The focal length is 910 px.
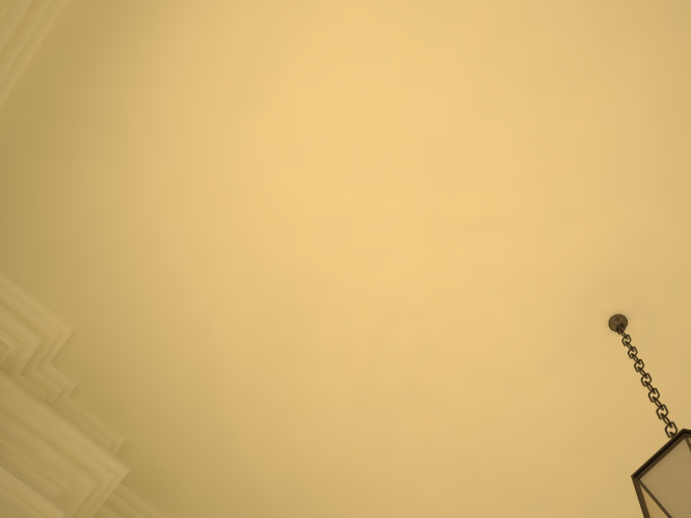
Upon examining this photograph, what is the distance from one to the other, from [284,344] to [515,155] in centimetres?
168

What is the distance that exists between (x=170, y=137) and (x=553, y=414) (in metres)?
2.65

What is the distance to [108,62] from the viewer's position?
16.4ft

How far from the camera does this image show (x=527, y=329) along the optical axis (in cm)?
508

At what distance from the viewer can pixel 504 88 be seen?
4779 millimetres

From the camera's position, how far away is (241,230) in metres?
5.14

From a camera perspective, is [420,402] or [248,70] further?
[420,402]

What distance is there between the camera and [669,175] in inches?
188

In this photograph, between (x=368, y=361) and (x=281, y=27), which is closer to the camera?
(x=281, y=27)

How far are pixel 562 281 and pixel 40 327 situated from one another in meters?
2.99

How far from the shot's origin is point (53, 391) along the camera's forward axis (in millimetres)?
5412

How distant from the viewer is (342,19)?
4795 mm

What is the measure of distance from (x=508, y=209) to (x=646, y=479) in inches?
81.6

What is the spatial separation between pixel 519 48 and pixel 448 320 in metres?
1.49

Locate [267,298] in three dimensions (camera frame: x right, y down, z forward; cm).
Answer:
(-44, 23, 522)

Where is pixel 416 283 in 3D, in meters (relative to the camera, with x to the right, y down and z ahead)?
(0.40, 0.14, 5.09)

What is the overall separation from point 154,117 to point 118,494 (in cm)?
232

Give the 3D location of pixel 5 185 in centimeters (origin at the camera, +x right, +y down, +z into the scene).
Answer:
(-190, -40, 524)

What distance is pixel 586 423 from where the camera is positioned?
5175mm

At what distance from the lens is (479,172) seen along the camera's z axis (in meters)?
4.90
